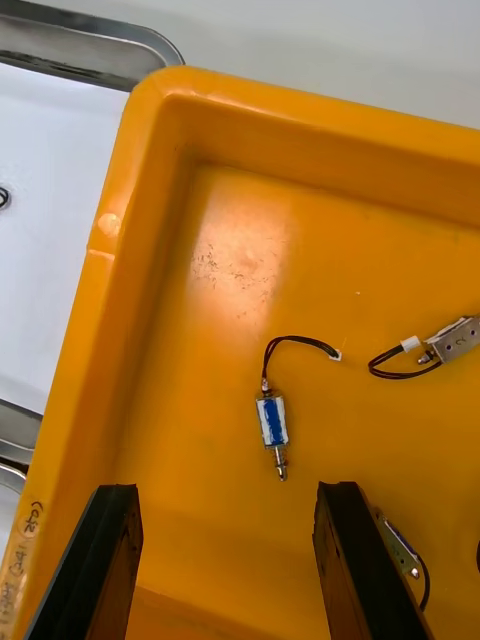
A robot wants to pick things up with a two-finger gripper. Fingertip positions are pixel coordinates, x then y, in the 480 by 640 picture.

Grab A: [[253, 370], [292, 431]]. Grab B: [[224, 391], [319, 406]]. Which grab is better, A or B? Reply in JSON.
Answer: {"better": "B", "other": "finger_hits_object"}

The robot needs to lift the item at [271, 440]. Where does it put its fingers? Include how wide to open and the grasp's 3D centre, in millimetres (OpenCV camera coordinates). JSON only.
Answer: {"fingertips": [[238, 389], [307, 412]], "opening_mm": 43, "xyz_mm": [25, 54, 234]}

